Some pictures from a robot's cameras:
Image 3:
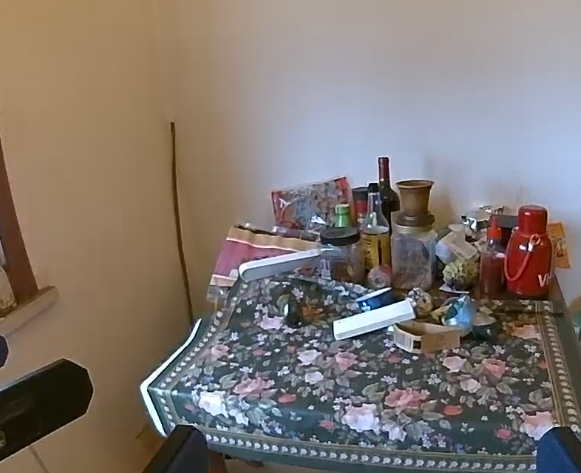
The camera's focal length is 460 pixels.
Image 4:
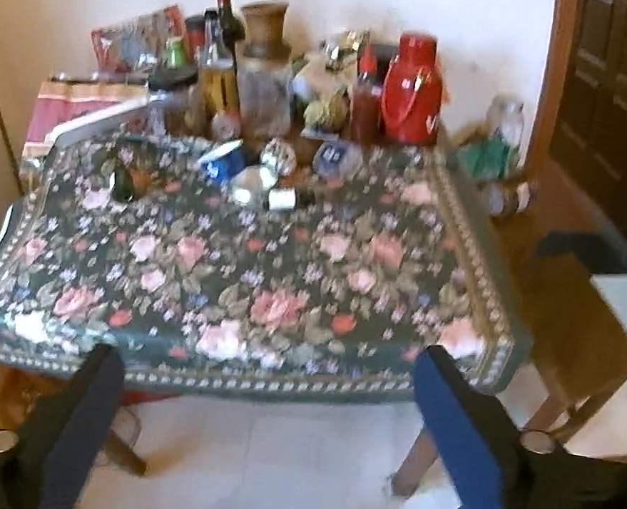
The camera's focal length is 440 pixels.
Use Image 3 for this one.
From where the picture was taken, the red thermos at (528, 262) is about 838 mm away.
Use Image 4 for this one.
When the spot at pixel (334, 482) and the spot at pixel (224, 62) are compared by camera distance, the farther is the spot at pixel (334, 482).
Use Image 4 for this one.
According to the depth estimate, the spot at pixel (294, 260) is 554 mm from the camera.
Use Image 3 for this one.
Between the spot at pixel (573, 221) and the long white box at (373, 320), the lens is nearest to the long white box at (373, 320).
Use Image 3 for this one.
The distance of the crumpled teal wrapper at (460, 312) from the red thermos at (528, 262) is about 222 mm.
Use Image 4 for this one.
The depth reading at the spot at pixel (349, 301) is 505 mm.
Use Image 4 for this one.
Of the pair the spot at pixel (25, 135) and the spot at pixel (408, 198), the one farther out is the spot at pixel (25, 135).
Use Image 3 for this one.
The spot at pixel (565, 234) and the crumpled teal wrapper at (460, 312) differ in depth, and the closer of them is the crumpled teal wrapper at (460, 312).
